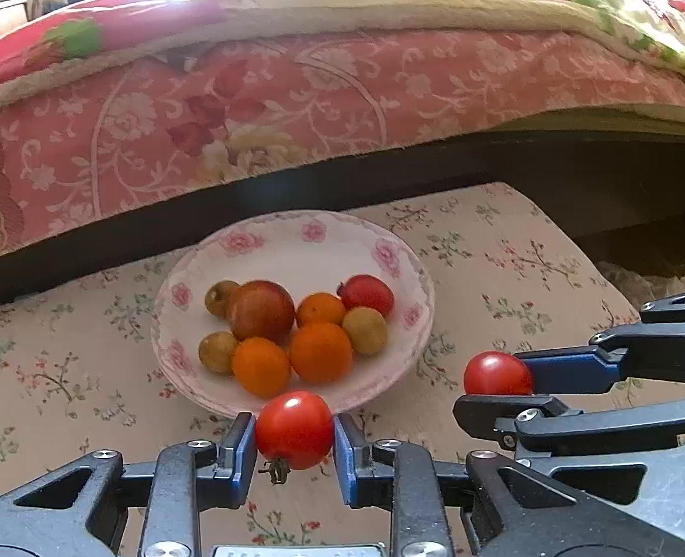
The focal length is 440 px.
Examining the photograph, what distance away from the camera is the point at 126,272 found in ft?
1.117

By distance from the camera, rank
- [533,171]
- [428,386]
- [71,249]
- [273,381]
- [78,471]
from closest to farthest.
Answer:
[78,471] < [273,381] < [428,386] < [71,249] < [533,171]

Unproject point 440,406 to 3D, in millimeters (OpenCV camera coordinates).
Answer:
(59, 74, 247)

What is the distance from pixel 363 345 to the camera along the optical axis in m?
0.253

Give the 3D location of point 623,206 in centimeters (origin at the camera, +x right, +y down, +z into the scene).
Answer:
(40.1, -11.1, 52.4)

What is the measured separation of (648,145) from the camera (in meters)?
0.473

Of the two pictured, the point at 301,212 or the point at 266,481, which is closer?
the point at 266,481

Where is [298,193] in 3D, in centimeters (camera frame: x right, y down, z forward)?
(-3.6, -7.2, 36.8)

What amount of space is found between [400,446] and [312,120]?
11.62 inches

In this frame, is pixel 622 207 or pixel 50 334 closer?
pixel 50 334

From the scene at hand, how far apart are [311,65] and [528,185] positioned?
0.265 metres

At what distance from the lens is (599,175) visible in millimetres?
474

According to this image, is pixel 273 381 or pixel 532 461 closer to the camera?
pixel 532 461

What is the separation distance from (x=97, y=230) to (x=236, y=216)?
0.120 metres

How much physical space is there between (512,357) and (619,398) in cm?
14.2

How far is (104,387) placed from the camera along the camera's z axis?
0.257 m

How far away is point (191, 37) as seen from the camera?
0.285m

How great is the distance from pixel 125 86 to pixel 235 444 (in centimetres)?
30.2

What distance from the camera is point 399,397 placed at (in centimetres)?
25.3

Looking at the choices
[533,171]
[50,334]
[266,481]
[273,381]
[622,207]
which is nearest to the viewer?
[266,481]

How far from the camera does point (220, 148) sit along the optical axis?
329 millimetres

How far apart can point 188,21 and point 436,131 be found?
228mm

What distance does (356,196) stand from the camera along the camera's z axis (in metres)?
0.388
